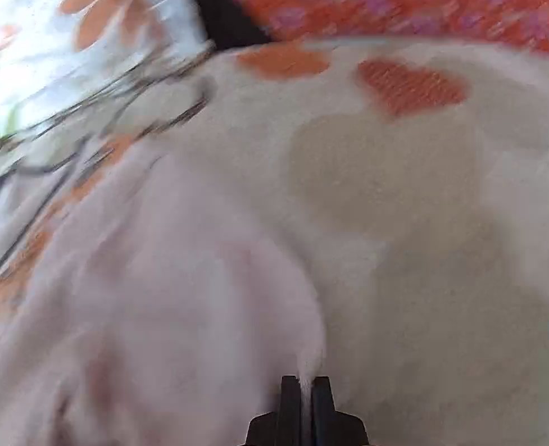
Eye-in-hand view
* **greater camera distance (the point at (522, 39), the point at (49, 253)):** the point at (522, 39)
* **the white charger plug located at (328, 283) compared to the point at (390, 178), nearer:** not in the image
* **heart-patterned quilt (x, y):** (444, 246)
